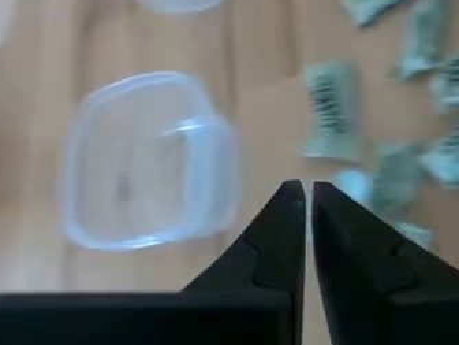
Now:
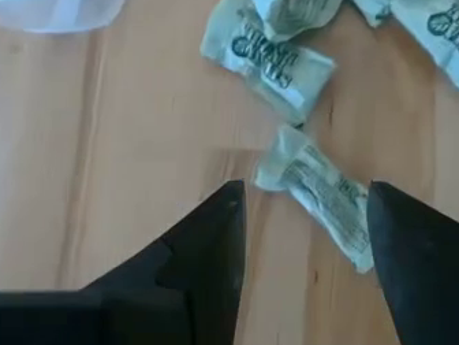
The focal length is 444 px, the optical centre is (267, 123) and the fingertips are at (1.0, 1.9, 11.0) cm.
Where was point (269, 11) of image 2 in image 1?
[363, 199]
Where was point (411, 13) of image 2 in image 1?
out of view
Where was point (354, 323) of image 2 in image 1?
out of view
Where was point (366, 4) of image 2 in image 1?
[439, 173]
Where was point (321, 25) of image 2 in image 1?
[406, 199]
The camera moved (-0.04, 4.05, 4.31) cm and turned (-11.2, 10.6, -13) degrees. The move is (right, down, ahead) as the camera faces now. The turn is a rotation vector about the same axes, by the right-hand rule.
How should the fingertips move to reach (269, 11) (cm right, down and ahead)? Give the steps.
Same point in image 1: (363, 199)
Lens distortion: small
With the camera's turn undone = (363, 199) rotated by (11.2, -10.6, 13) degrees = (270, 121)
Shift in y = 121 - 11 = 110 px
Pixels from centre = 121 - 123 = -2 px
Depth = (focal length * move down - pixels from centre * move ahead) / shift = (444 * 4.05 - (-2) * 4.31) / 110 = (1798.2 - (-8.62)) / 110 = 1806.82 / 110 = 16.4 cm
Right of the camera = (x - centre x) * depth / focal length = (269 - 267) * 16.4 / 444 = 0.1 cm
Down from the camera = (y - centre y) * depth / focal length = (11 - 123) * 16.4 / 444 = -4.1 cm
From the fingertips = (right, down, depth) - fingertips = (0.1, -4.1, 16.4) - (1.0, 1.9, 11.0) = (-0.9, -6.0, 5.4) cm
Would the fingertips close on that exact spot? no
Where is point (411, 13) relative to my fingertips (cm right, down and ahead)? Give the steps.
Same point in image 1: out of view, so can't triangulate
Estimated depth ~ 15.6 cm
Right of the camera = (x - centre x) * depth / focal length = (411 - 267) * 15.6 / 444 = 5.1 cm
Down from the camera = (y - centre y) * depth / focal length = (13 - 123) * 15.6 / 444 = -3.9 cm
From the fingertips = (right, down, depth) - fingertips = (5.1, -3.9, 15.6) - (1.0, 1.9, 11.0) = (4.1, -5.8, 4.6) cm
Would the fingertips close on that exact spot? no
